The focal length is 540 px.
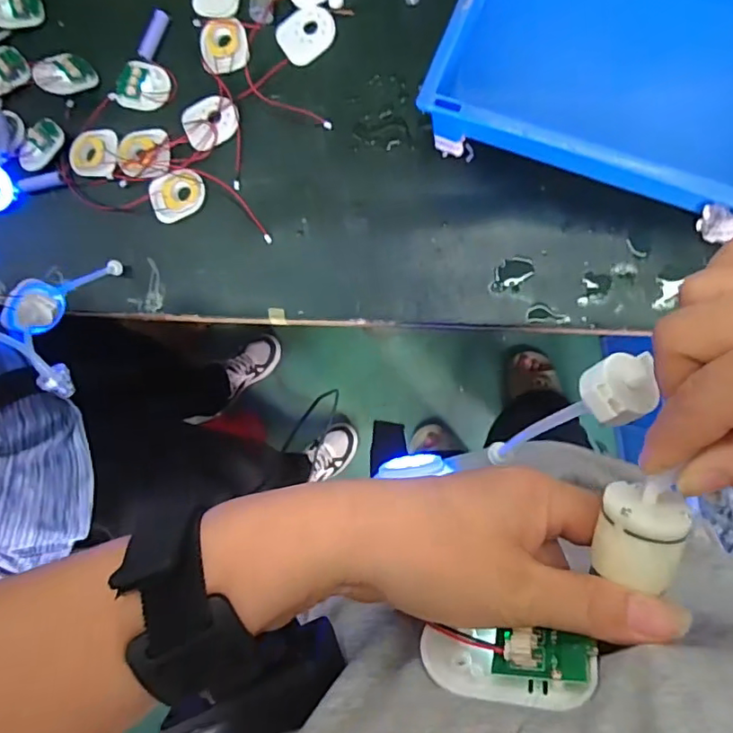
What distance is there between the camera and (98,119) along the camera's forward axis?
57.9cm

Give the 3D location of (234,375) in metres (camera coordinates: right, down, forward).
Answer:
(-0.311, 0.020, 1.269)

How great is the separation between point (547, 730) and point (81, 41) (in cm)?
73.3

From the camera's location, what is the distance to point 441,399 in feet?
4.404

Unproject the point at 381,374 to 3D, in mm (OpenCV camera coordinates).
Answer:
(36, 19, 1322)

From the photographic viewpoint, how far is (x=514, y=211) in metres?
0.522

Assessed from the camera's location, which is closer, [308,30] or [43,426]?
[43,426]

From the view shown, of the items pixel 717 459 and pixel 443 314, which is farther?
pixel 443 314

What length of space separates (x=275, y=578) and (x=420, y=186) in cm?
44.1

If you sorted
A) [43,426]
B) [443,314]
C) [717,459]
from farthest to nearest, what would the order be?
1. [443,314]
2. [43,426]
3. [717,459]

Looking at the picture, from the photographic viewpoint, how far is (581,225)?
506mm

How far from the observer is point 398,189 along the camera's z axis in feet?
1.753

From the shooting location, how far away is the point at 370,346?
1.305 m

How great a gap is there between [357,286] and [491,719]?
43.4cm

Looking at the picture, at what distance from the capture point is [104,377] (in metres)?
0.771

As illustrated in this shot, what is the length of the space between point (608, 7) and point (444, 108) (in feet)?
0.755

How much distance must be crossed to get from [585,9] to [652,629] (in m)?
0.582

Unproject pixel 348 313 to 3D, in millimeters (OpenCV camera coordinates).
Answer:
(-18, -53, 539)

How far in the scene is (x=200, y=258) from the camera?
0.558 metres

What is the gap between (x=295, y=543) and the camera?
0.175 m

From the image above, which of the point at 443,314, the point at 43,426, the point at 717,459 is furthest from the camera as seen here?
the point at 443,314

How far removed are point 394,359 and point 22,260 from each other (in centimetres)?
85.9

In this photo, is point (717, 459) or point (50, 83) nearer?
point (717, 459)
